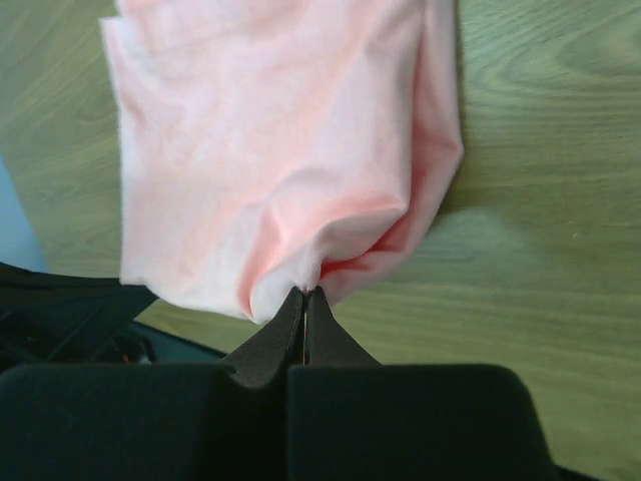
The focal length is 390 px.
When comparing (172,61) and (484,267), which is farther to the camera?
(172,61)

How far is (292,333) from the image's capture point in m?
0.10

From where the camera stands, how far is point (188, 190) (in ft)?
0.86

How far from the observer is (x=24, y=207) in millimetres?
653

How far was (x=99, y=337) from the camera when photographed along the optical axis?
0.27 metres

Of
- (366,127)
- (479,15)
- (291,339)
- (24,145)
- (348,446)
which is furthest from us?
(24,145)

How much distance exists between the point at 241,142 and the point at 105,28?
15.8 centimetres

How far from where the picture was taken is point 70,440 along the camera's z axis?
0.101 ft

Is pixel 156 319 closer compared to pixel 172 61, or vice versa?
pixel 172 61

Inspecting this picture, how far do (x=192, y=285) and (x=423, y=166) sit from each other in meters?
0.16

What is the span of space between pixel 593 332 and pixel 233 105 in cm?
21.6

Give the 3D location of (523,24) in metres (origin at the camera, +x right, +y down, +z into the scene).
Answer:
(0.073, -0.080, 0.142)

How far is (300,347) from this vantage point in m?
0.09

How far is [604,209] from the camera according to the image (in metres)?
0.15

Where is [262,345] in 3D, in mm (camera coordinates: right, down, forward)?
(-14, 23, 90)

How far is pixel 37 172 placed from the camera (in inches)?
21.39

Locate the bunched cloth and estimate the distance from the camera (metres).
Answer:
(270, 150), 0.223 metres

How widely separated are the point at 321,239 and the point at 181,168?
147 millimetres
